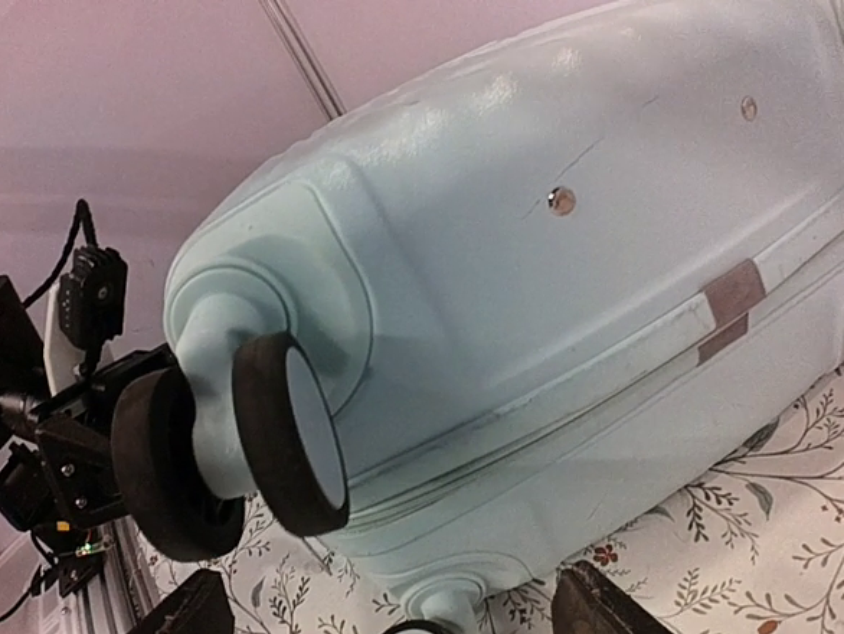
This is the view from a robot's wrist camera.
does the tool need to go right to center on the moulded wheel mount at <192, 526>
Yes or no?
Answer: No
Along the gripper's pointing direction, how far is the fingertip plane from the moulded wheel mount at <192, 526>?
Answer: 0.017 m
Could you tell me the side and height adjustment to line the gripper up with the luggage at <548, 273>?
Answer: 0.053 m right, 0.042 m up
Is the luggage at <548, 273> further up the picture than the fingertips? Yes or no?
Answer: Yes
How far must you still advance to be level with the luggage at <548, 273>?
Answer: 0.088 m
